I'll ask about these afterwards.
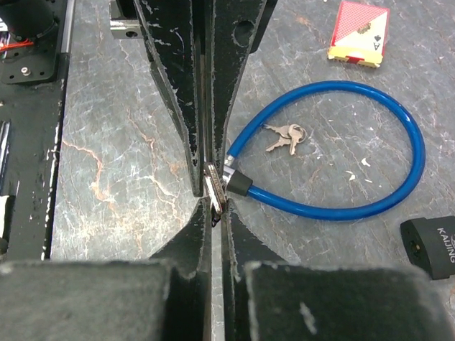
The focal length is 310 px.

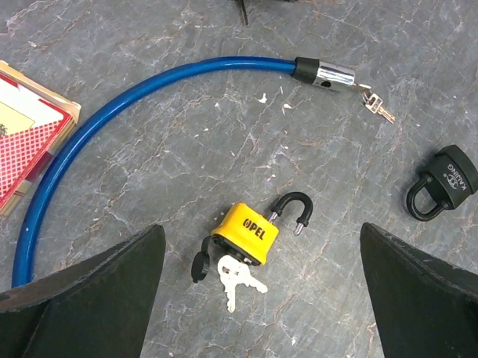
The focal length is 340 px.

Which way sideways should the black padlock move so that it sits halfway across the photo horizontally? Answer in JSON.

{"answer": "left"}

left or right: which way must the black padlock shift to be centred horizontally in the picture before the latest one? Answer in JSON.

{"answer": "left"}

